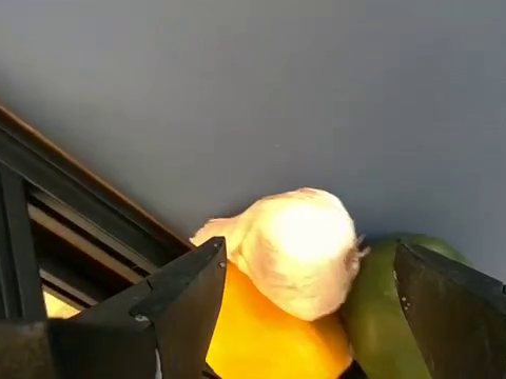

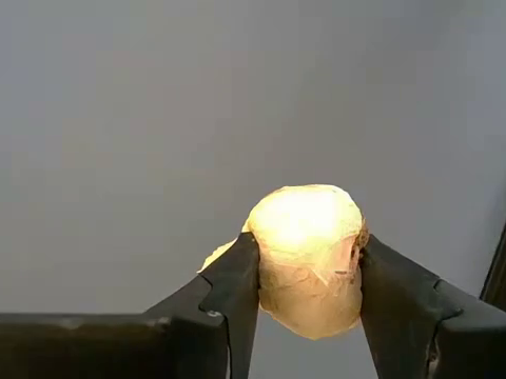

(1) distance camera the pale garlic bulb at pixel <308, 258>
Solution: 3.4 inches
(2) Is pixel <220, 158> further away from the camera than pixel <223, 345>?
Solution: yes
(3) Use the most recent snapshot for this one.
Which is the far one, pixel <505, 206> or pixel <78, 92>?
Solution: pixel <505, 206>
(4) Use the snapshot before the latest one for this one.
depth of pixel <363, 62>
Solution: 4.1 inches
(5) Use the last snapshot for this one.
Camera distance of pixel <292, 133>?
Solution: 9.0 inches
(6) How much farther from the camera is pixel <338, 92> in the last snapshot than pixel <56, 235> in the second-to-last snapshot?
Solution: 3.0 inches
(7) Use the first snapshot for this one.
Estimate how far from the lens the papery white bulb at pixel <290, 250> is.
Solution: 4.5 inches
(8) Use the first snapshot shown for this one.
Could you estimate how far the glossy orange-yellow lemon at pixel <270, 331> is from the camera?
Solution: 4.9 inches
